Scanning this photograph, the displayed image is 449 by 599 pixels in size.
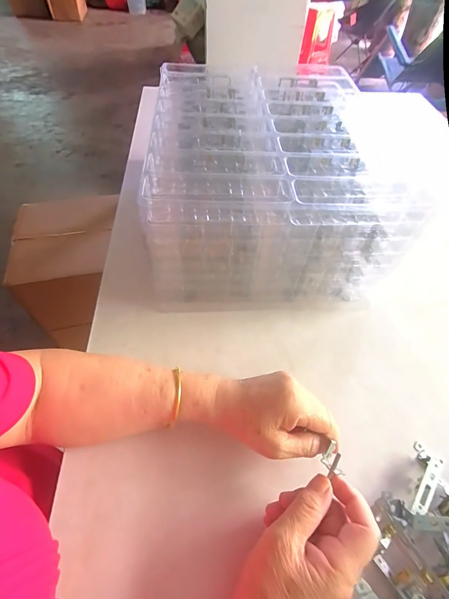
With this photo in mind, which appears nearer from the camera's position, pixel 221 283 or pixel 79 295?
pixel 221 283

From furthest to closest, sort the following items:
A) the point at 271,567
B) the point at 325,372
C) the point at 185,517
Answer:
the point at 325,372 > the point at 185,517 > the point at 271,567

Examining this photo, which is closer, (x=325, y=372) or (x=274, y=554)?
(x=274, y=554)

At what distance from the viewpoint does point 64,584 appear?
27.9 cm

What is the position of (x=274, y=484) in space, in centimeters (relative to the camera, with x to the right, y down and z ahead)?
(5.5, 20.4, 32.8)

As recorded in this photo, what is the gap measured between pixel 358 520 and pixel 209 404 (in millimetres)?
162

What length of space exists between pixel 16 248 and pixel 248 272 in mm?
840

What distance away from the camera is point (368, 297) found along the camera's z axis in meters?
0.481

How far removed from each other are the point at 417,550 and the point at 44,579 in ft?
1.094

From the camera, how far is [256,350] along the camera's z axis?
0.427m

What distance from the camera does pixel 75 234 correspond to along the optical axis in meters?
0.955

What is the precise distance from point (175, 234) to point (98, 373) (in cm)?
18.0

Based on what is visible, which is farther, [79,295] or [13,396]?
[79,295]

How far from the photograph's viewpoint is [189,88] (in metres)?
0.552

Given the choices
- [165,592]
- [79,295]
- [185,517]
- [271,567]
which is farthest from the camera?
[79,295]

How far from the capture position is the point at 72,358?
0.335 m

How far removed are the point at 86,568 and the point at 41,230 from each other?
93.8cm

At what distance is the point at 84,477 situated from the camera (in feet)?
1.067

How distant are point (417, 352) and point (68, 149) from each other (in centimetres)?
269.6

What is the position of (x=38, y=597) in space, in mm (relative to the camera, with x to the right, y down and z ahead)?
(-118, 189, 189)

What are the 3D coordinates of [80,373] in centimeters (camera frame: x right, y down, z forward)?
(-15.5, 7.9, 32.1)

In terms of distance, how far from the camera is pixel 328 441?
0.299 meters

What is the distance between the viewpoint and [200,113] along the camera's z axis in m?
0.470
